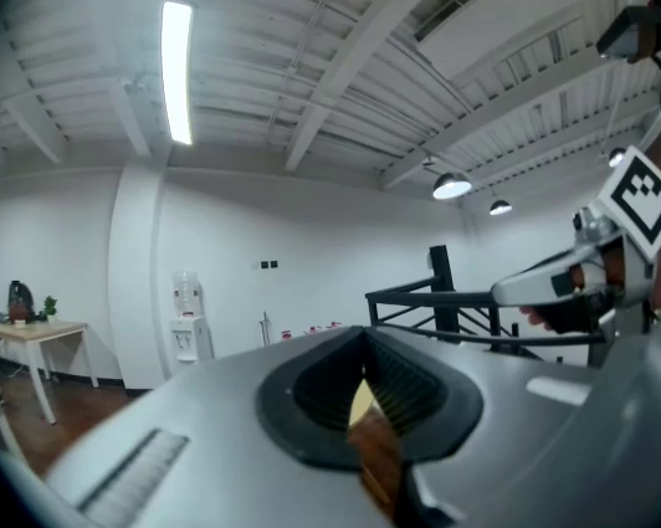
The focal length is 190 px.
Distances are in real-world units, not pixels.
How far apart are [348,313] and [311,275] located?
2.583ft

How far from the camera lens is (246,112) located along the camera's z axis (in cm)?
157.7

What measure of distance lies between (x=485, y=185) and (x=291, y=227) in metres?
5.223

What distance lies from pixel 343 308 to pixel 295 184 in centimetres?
189.8

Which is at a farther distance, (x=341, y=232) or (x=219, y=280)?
(x=341, y=232)

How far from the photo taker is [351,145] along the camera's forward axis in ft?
7.507

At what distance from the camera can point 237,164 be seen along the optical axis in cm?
210.7

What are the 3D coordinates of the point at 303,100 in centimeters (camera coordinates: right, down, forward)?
(-25.7, -128.4, 116.5)

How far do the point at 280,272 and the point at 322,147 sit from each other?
1.804 m

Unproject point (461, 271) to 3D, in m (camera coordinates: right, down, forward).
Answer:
(3.511, 0.280, 4.326)

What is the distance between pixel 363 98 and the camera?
1508 mm

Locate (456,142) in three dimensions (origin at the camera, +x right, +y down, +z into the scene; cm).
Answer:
(161.4, -157.6, 178.0)

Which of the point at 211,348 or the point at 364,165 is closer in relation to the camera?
the point at 211,348

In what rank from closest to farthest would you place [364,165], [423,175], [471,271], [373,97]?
[373,97] → [364,165] → [423,175] → [471,271]

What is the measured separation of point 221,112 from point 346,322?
3013 mm

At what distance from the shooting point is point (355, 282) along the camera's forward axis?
2.805 metres

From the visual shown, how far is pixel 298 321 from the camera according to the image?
93.89 inches

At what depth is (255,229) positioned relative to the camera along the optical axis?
2244 mm

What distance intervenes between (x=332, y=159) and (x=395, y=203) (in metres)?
1.523

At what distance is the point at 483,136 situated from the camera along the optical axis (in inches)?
76.53

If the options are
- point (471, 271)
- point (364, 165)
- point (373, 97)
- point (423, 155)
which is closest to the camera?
point (373, 97)

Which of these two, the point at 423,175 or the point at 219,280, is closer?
the point at 219,280

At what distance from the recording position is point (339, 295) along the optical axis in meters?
2.668
